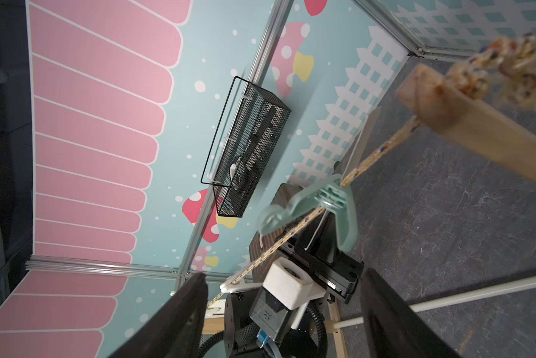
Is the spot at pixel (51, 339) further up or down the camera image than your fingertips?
The spot at pixel (51, 339) is further down in the camera image.

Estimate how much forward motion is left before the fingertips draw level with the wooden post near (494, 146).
Moving straight along its axis, the tool tip reaches the level of the wooden post near (494, 146) after 0.6 centimetres.

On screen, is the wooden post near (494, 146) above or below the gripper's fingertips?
The wooden post near (494, 146) appears above the gripper's fingertips in the 2D image.

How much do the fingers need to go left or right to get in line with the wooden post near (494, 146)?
Lining my fingers up with the wooden post near (494, 146) takes a sideways move of 7.6 centimetres right.

